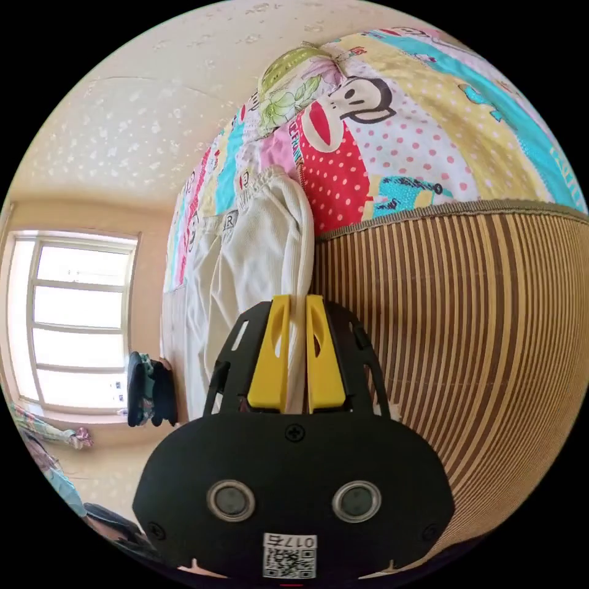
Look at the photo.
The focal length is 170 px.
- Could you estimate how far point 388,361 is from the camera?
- Maybe 9.7 cm.
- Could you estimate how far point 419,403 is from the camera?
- Maybe 7.9 cm.
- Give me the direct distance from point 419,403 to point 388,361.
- About 3.7 cm, straight-line.
